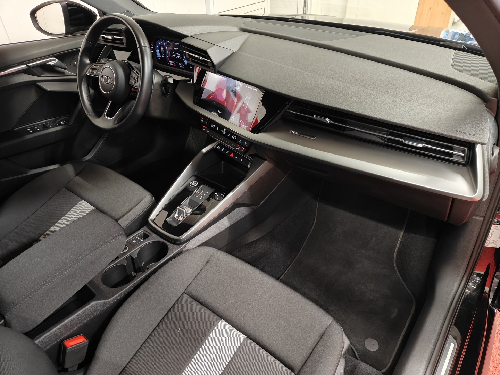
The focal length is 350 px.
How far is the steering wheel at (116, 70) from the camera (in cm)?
113.1
